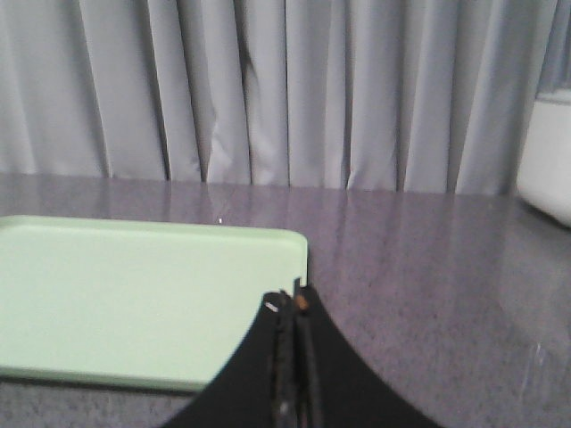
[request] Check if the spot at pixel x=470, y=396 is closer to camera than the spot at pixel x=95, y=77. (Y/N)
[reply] Y
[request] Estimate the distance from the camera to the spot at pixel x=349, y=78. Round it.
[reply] 71 cm
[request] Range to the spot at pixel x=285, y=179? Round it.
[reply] 78 cm
